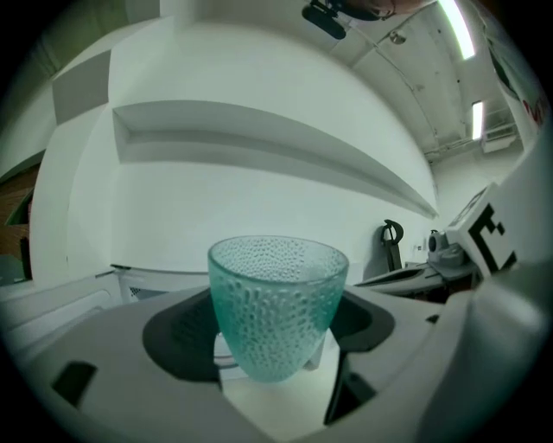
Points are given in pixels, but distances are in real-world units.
**Estimate the distance that separates point x=253, y=196 and point x=179, y=148. Tell me briefly.**
Just about 357 millimeters.

**Does the camera see point x=253, y=196 from a shorter distance than point x=189, y=206? (yes/no)**
no

**Report the depth value at point x=179, y=148. Tell me briefly.**
The depth is 396 millimeters.

**Where along the depth axis is point x=364, y=256, counting from the camera? Tell me briefly.**
I'd say 718 millimeters.

